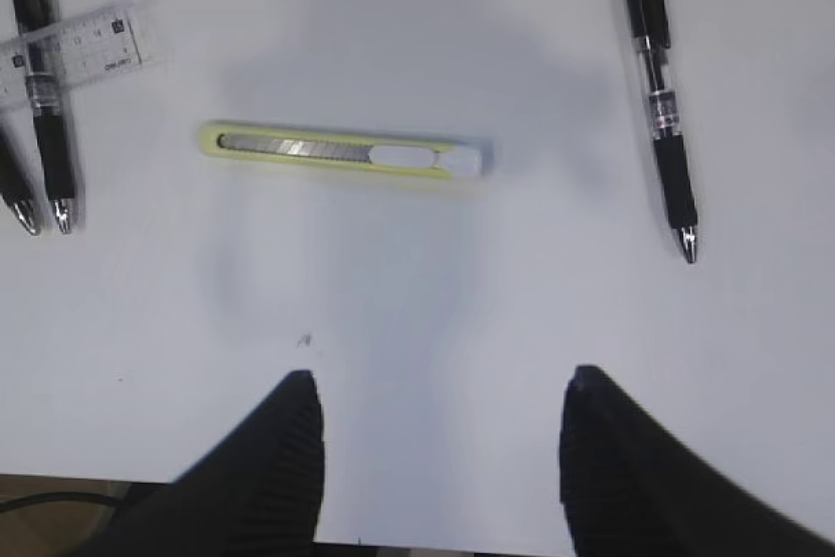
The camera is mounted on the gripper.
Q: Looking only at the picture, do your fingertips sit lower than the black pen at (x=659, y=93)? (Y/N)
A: Y
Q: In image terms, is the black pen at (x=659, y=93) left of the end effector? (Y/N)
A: N
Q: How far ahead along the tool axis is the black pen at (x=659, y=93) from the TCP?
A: about 17.7 centimetres
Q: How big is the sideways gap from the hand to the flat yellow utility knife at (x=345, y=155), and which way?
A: 3.7 centimetres left
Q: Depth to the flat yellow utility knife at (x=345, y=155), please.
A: about 29.6 centimetres
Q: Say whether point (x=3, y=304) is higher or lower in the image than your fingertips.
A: higher
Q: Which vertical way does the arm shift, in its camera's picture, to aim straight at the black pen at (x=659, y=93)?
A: up
